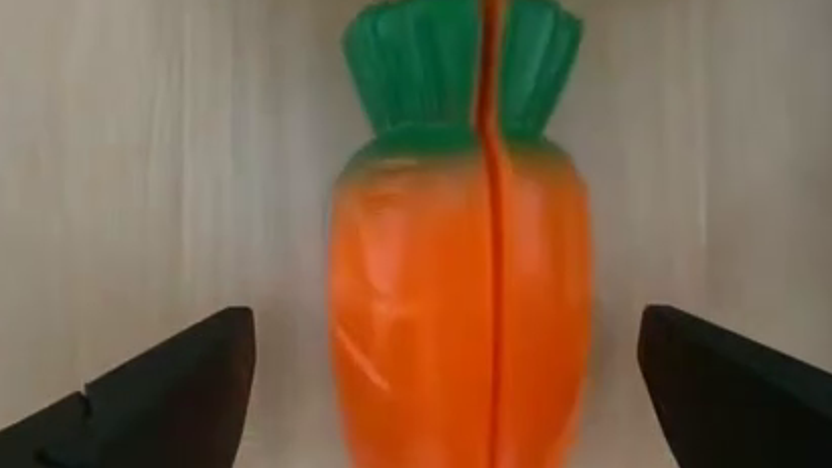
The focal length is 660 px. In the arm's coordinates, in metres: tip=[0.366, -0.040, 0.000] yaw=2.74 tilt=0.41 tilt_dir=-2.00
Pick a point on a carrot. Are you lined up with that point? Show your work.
Carrot: at (462, 361)
Going straight down, the gripper lands at: (454, 340)
Gap right in the image ≈ -0.001 m
Gap up in the image ≈ 0.000 m
Image right, in the arm's axes = (cos(yaw), sin(yaw)) = (cos(2.74), sin(2.74)) = (-0.920, 0.391)
Image up, in the arm's axes = (-sin(yaw), cos(yaw)) = (-0.391, -0.920)
Move = gap right * image right + gap up * image up = -0.001 * (-0.920, 0.391) + 0.000 * (-0.391, -0.920) = (0.001, 0.000) m
Target = tip + move = (0.366, -0.040) + (0.001, 0.000) = (0.367, -0.040) m
Distance to move = sqrt(0.001^2 + 0.000^2) = 0.001 m
Lined up (within 0.02 m)? 0.001 < 0.02, so yes
